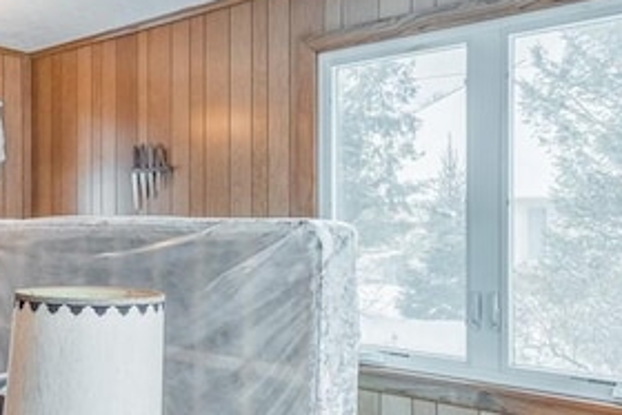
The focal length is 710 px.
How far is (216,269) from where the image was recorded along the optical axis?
2.19 m

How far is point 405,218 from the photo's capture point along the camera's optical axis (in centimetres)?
286

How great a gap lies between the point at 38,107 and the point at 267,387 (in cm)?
301

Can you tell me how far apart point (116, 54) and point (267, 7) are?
1108 mm

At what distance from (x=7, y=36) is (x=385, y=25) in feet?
7.66

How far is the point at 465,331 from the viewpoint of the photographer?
2.70 m

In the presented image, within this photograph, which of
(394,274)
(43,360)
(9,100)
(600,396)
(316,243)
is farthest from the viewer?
(9,100)

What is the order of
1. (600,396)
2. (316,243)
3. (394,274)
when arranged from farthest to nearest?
(394,274)
(600,396)
(316,243)

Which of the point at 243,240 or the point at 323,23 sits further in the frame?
the point at 323,23

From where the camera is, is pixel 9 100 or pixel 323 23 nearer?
pixel 323 23

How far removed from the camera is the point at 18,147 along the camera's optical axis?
431 centimetres

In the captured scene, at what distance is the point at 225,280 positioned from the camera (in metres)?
2.17

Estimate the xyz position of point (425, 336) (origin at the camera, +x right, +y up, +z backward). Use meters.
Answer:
(0.44, -0.50, -2.80)

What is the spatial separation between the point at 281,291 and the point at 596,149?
117 centimetres

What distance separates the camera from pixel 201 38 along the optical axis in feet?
11.6

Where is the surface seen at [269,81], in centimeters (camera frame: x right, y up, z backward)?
(-20, 57, -325)

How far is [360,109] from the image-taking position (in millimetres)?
3015

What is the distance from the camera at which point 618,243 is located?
7.82 ft

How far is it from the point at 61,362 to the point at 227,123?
2050 mm

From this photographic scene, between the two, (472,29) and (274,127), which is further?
(274,127)

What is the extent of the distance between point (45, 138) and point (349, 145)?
2229 mm

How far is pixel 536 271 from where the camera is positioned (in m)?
2.54

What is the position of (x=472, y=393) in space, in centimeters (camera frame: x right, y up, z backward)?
(58, -68, -262)
